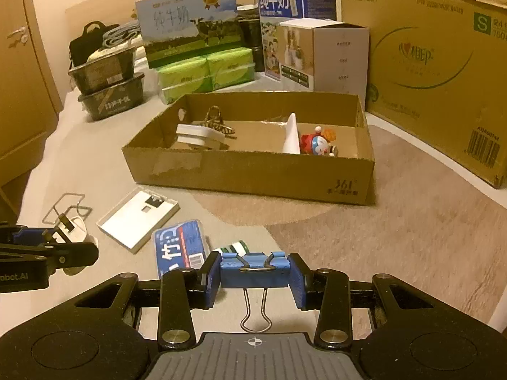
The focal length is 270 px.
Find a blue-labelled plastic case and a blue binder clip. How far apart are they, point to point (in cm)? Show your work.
Blue-labelled plastic case: at (180, 246), depth ~ 25.2 cm
Blue binder clip: at (254, 271), depth ~ 12.0 cm
Difference across the image ~ 7.4 cm
Depth difference = 25.2 - 12.0 = 13.2 cm
Straight-line distance = sqrt(difference across the image**2 + depth difference**2) = sqrt(7.4**2 + 13.2**2) = 15.1 cm
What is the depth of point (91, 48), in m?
1.20
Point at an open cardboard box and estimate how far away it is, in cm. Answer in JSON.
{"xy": [255, 176], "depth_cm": 32.0}
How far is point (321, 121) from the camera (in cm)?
47.0
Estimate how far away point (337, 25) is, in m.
0.38
